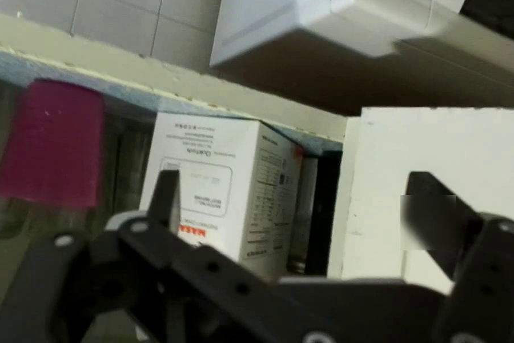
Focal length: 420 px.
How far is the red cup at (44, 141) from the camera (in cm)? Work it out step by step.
True size ≈ 6.5 cm
Edges: (9, 134), (102, 153)
Apparent size = √((102 - 9)² + (153 - 134)²) = 95 px
Depth = focal length × true size / apparent size = 420 × 6.5 / 95 = 28.7 cm
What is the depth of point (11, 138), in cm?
30.0
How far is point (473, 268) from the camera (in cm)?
9.1
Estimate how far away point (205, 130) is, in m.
0.335
